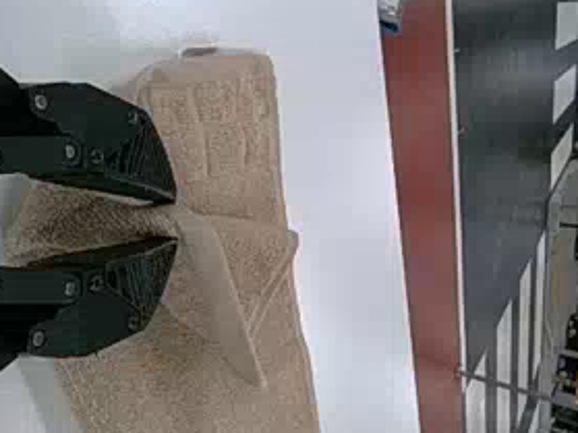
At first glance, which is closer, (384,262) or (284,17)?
(284,17)

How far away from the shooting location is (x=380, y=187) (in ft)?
1.488

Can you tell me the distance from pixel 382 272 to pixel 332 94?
0.200 meters

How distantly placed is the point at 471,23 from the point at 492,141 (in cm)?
105.0

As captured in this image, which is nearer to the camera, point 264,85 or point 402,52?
point 264,85

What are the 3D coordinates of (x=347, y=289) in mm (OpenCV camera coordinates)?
(56, 69, 425)

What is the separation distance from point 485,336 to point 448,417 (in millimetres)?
932

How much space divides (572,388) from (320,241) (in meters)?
8.488

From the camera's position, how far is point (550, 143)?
5615 mm

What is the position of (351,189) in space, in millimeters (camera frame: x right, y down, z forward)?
(58, -25, 412)

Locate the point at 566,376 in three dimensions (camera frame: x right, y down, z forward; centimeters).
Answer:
(468.9, 270.0, 712.9)

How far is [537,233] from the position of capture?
5.499 m

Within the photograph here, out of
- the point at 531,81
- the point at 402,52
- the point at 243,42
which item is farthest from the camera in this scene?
the point at 531,81

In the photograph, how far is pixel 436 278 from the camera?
2.980m

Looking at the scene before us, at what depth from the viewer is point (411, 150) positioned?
246.2 centimetres

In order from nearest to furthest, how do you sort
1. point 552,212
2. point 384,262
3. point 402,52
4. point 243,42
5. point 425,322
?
point 243,42
point 384,262
point 402,52
point 425,322
point 552,212

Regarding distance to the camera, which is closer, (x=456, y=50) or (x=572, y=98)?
(x=456, y=50)

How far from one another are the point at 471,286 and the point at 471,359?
0.690 meters

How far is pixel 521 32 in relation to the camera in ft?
13.149

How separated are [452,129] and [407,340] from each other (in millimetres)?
2619

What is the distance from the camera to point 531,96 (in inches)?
178.86

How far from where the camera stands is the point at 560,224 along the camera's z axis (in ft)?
19.897

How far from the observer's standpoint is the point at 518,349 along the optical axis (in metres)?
5.170
